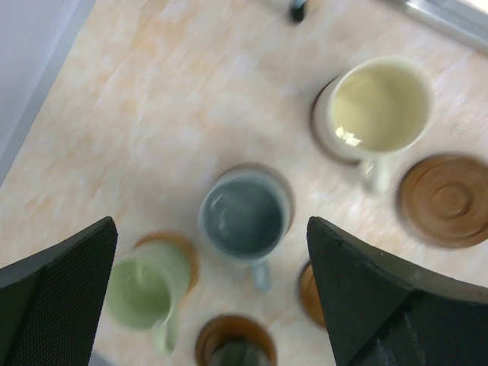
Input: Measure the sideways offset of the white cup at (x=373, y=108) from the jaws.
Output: The lateral shift required before the jaws line up with the white cup at (x=373, y=108) is 7.3 in right.
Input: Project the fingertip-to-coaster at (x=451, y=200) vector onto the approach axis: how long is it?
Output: Along where the gripper points, the separation between its tips and the coaster at (x=451, y=200) is 5.6 in.
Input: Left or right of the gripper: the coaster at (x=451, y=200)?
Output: With respect to the fingers, the coaster at (x=451, y=200) is located on the right.
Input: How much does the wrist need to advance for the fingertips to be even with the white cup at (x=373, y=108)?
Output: Looking down the gripper's axis, the fingertips are behind the white cup at (x=373, y=108) by 8.9 in.
